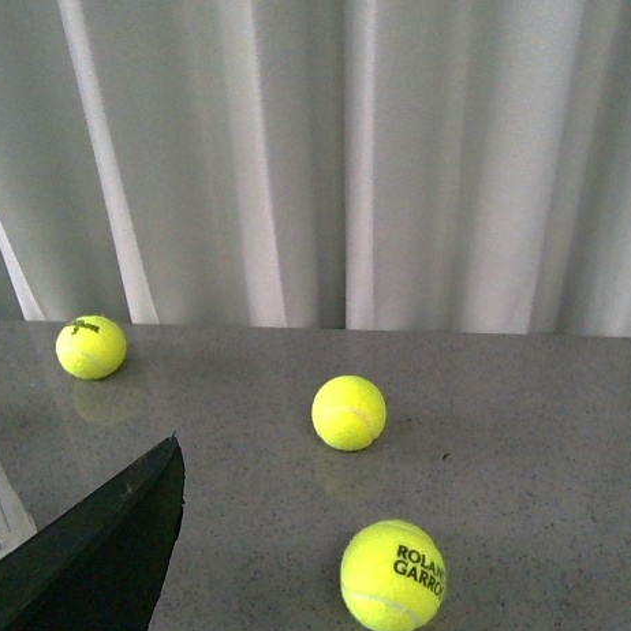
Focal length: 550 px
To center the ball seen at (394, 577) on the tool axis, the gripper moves 1.4cm right and 22.3cm down.
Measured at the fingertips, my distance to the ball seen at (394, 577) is 26.2cm.
